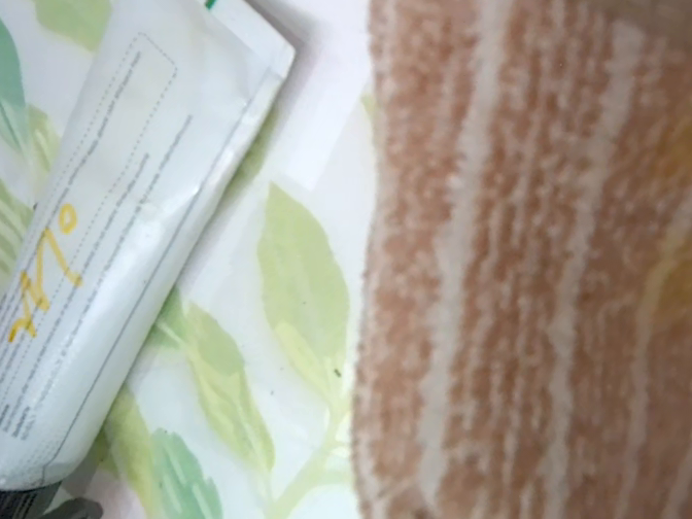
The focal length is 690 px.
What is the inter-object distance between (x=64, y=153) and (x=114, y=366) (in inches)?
2.25

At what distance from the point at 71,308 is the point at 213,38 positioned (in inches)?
3.34

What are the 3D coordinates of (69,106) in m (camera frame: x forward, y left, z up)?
(0.214, 0.071, 0.039)

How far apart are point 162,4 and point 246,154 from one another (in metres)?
0.040

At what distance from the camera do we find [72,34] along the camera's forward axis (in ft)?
0.680

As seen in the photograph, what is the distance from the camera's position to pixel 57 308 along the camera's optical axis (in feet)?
0.724

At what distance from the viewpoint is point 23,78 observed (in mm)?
222

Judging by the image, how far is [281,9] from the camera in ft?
0.552

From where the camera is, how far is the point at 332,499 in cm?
19.5

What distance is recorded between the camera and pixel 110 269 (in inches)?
8.40

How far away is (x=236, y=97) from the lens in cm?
18.1

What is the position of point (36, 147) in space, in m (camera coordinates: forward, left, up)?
(0.226, 0.083, 0.030)

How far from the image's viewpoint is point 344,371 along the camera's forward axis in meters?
0.182

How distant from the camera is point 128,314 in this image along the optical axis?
0.214 meters

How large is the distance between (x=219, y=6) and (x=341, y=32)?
1.33 inches

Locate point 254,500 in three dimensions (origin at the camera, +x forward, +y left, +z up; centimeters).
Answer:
(21.1, 2.3, -6.4)
